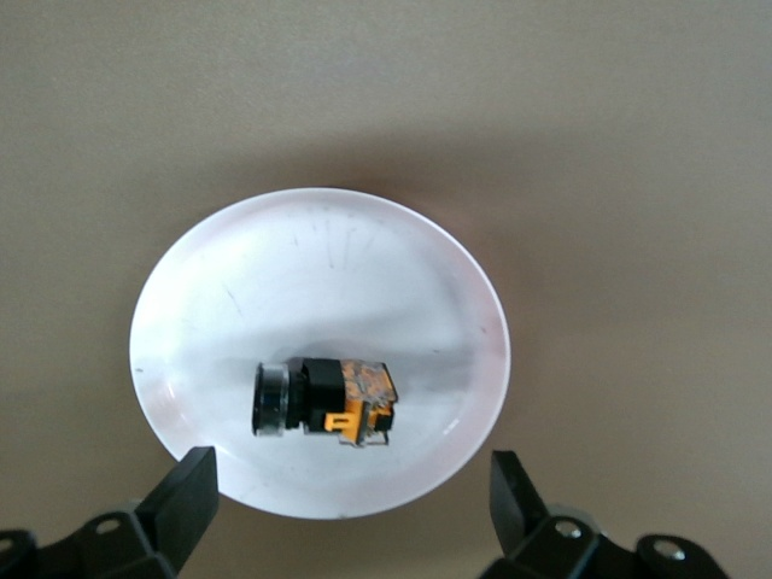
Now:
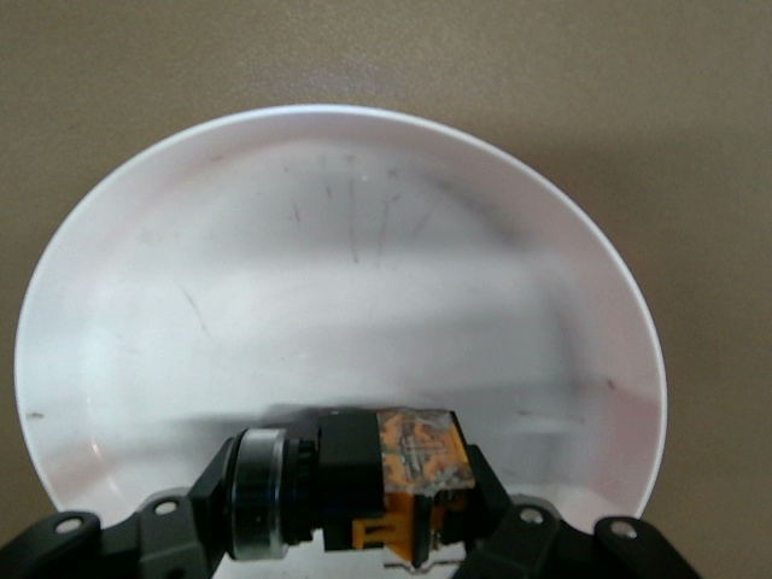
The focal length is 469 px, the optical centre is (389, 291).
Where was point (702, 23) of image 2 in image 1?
[516, 130]
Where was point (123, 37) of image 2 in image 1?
[187, 142]
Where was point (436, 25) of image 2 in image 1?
[371, 133]
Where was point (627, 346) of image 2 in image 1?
[490, 308]
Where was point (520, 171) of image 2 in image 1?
[421, 216]
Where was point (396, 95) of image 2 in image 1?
[350, 171]
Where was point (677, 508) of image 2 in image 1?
[534, 404]
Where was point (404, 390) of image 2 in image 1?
[364, 342]
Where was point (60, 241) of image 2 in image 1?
[160, 266]
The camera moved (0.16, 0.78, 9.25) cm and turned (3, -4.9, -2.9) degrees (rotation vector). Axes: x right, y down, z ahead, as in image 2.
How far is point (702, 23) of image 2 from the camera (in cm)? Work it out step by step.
Same point in image 1: (516, 130)
Lens distortion: small
Without the rotation = (516, 130) rotated by (-3, 4.9, 2.9) degrees = (565, 161)
Parallax in y = 161 - 23 = 138 px
Pixels from centre = 161 - 291 = -130 px
Depth = (focal length * move down - pixels from centre * move ahead) / parallax = (469 * 0.78 - (-130) * 9.25) / 138 = (365.82 - (-1202.5)) / 138 = 1568.32 / 138 = 11.4 cm
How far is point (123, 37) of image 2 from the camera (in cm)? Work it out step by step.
Same point in image 1: (187, 142)
Lens distortion: small
Without the rotation = (187, 142) rotated by (-3, 4.9, 2.9) degrees = (242, 164)
Parallax in y = 164 - 37 = 127 px
Pixels from centre = 164 - 291 = -127 px
Depth = (focal length * move down - pixels from centre * move ahead) / parallax = (469 * 0.78 - (-127) * 9.25) / 127 = (365.82 - (-1174.75)) / 127 = 1540.57 / 127 = 12.1 cm
